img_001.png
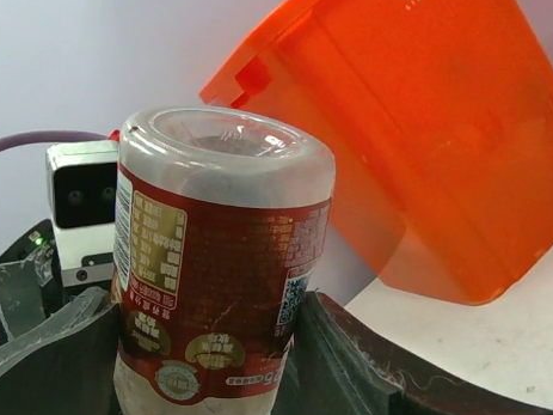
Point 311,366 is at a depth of 5.0 in.
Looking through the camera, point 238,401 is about 5.5 in away.
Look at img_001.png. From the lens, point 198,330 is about 5.1 in away.
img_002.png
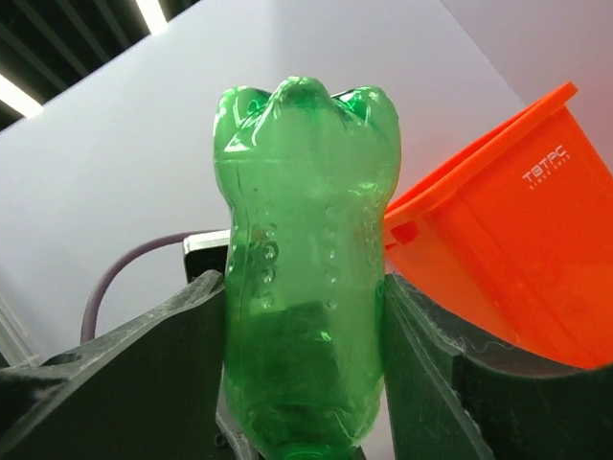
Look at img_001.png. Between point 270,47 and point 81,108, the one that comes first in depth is point 270,47.
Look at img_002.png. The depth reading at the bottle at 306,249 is 4.5 in.
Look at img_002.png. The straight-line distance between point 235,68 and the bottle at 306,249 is 30.2 in.
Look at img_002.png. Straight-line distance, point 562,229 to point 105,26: 120.7 in.
